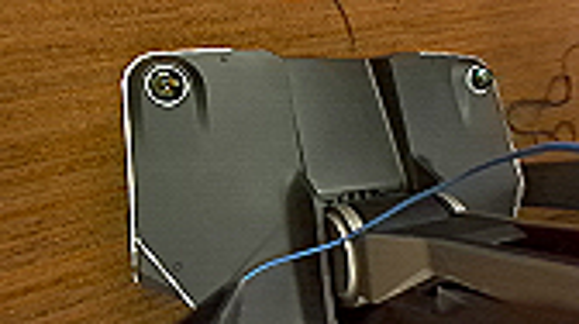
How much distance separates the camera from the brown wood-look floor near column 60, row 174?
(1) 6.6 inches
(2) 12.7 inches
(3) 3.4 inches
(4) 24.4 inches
(4)
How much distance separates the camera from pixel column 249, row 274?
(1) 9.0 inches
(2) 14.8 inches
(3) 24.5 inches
(2)
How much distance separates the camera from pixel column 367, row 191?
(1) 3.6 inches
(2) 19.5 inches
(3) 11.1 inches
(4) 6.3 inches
(2)
